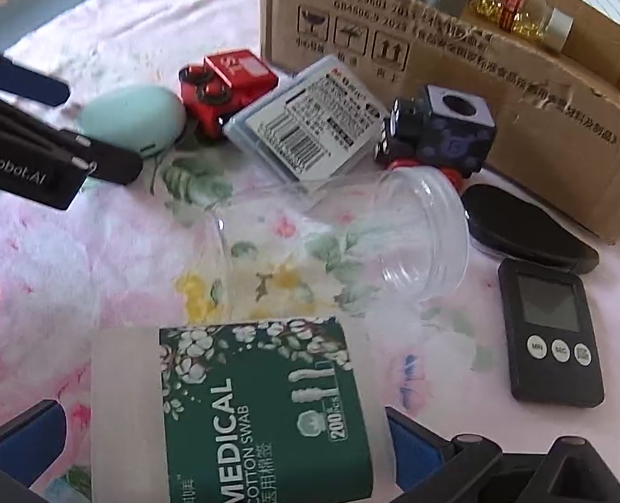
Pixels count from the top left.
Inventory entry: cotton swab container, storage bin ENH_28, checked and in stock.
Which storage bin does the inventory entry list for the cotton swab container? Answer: Bin ENH_28
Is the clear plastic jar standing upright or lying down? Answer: The clear plastic jar is lying on its side.
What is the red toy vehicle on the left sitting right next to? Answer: A pale teal rounded object
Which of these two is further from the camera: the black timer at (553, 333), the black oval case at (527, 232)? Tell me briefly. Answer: The black oval case, by depth.
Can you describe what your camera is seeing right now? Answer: I see a floral cloth covered with small items, including a container of medical cotton swabs, a clear plastic jar, a black timer, toy vehicles and a cardboard box, with parts of a gripper at the edges.
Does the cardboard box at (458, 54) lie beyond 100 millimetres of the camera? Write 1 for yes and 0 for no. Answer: 1
